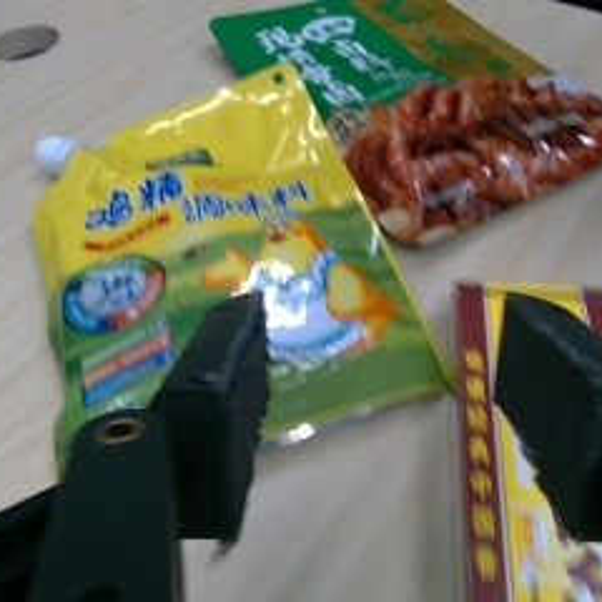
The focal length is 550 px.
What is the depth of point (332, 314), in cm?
20.8
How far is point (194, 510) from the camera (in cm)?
7.4
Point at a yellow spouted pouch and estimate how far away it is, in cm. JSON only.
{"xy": [219, 237], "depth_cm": 22.8}
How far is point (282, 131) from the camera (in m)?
0.283
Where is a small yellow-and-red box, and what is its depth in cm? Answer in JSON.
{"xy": [525, 565], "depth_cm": 15.0}
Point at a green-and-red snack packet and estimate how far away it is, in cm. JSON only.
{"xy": [432, 114], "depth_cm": 29.4}
